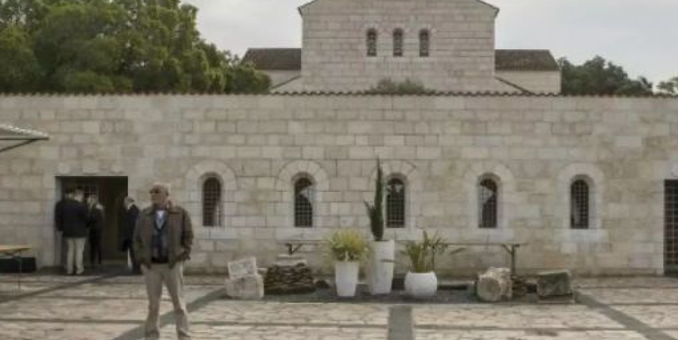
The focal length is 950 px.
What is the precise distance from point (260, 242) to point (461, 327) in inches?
337

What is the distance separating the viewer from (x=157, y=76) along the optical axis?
40186 mm

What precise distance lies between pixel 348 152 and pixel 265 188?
1.90 m

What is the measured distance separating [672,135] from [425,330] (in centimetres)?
1035

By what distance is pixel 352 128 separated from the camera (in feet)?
66.4

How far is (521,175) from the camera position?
65.4 ft

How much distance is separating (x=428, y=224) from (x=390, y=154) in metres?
1.69

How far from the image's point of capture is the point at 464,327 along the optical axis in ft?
40.1

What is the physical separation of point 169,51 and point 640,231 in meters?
25.7

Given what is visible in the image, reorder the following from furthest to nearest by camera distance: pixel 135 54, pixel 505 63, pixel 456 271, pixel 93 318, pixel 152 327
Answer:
pixel 505 63 > pixel 135 54 > pixel 456 271 > pixel 93 318 > pixel 152 327

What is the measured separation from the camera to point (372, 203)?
2002 centimetres

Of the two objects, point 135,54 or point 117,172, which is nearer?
point 117,172

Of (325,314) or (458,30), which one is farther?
(458,30)

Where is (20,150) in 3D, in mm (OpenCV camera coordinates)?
(-6764, -432, 20915)

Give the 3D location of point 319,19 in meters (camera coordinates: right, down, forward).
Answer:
(-0.90, -6.88, 43.58)

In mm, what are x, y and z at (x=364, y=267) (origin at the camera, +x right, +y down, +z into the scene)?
(493, 1865, 18284)

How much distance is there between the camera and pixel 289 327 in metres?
12.3

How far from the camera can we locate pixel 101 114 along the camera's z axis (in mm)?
20824

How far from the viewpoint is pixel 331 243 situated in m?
16.2

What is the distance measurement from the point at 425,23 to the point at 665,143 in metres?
24.6

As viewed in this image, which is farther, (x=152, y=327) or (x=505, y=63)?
(x=505, y=63)

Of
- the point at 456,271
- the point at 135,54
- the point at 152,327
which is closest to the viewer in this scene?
the point at 152,327

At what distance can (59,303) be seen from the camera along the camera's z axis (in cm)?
1494
